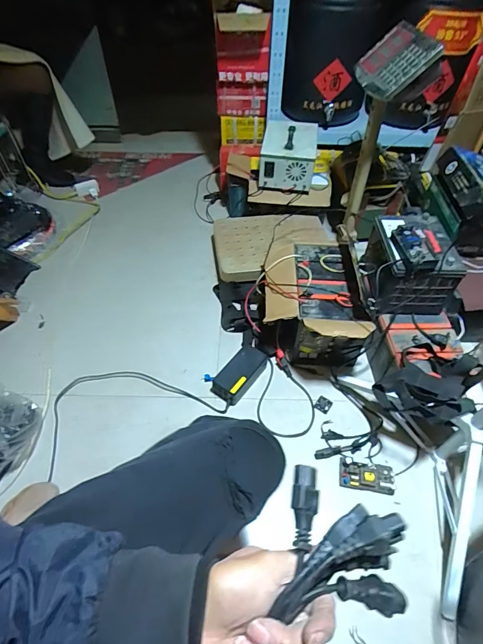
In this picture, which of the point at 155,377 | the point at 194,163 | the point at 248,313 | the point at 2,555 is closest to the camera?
the point at 2,555

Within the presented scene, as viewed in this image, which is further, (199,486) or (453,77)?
(453,77)

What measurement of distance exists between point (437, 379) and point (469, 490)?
22.8 centimetres

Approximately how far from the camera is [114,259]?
1.37 metres

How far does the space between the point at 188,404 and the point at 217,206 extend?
941mm

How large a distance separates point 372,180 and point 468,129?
35.8 cm

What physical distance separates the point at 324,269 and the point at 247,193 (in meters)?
0.52

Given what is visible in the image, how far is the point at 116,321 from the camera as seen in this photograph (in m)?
1.21

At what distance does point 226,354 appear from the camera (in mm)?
1093

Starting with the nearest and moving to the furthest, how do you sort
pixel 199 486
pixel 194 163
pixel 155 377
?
pixel 199 486, pixel 155 377, pixel 194 163

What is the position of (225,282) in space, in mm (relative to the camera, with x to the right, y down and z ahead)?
(-56, -132, 1246)

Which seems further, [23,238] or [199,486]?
[23,238]

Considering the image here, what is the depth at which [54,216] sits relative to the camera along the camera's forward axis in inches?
57.17

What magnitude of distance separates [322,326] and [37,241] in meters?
1.06

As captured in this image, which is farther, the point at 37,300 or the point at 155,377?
the point at 37,300

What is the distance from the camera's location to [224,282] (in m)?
1.25

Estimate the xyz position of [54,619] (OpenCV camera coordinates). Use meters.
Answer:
(-0.134, 0.213, 0.265)

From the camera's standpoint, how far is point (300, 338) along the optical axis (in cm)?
101.1

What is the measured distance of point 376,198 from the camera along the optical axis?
4.277ft

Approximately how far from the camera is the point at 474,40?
1.21 metres

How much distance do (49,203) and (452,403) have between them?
1555mm

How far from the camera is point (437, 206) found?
118.9 centimetres

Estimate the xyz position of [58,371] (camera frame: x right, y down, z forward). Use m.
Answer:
(-0.520, 0.141, 1.051)
